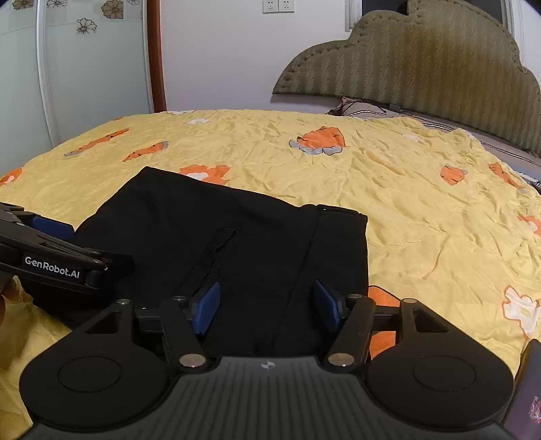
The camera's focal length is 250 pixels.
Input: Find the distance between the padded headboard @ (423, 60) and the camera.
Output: 36.4 inches.
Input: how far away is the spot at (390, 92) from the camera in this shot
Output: 42.7 inches.
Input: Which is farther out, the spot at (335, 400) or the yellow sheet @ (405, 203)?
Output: The yellow sheet @ (405, 203).
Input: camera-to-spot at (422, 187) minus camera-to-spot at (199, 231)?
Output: 4.3 inches.
